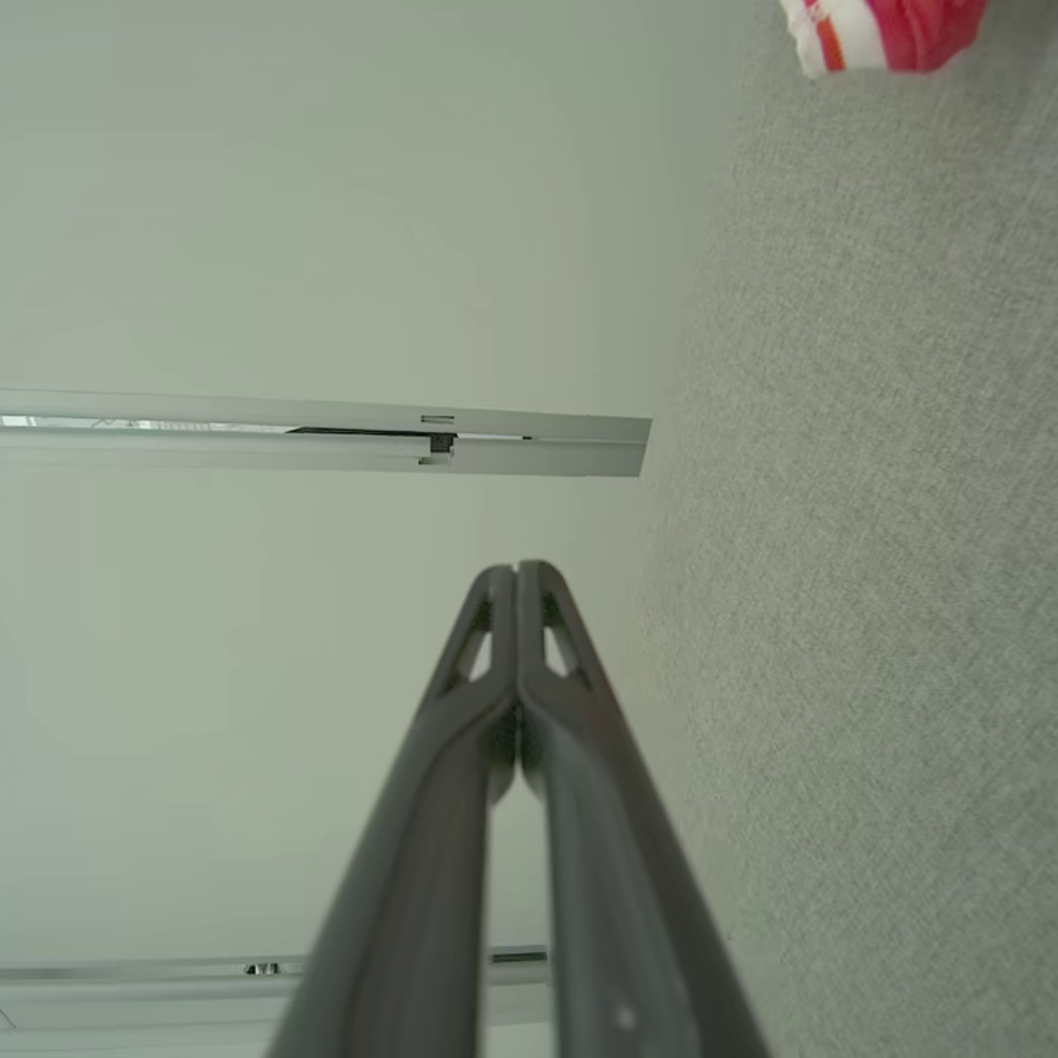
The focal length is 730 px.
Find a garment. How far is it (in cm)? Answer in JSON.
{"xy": [835, 41], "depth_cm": 15.6}
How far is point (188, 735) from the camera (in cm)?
96.8
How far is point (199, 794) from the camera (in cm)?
102.7
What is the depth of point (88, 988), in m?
1.238
